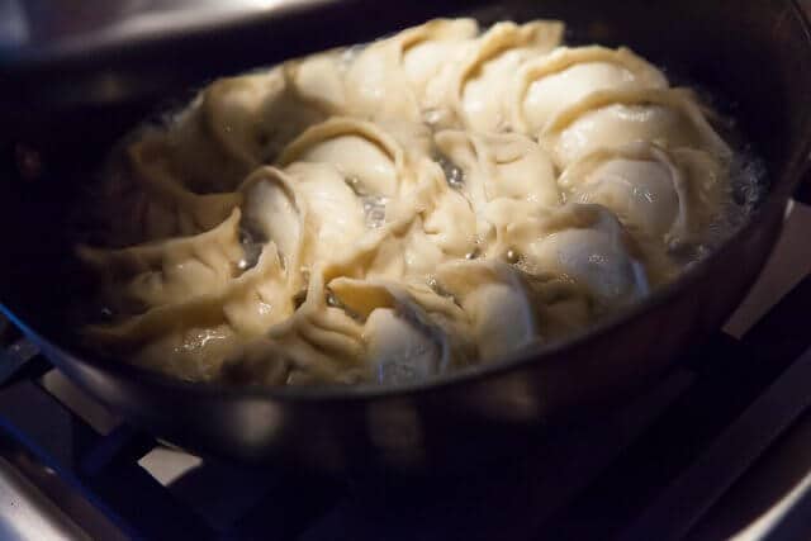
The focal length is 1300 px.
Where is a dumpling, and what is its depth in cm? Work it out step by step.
Location: (202, 323)
Edge pixels: (103, 351), (288, 290)
Size in the image = √((288 − 103)² + (351 − 290)²) = 195 px
Actual size ≈ 7.5 cm
Depth = focal length × actual size / size in the image = 1300 × 7.5 / 195 = 50.0 cm
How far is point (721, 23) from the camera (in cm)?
55.3
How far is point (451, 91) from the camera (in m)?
0.588
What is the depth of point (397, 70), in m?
0.593
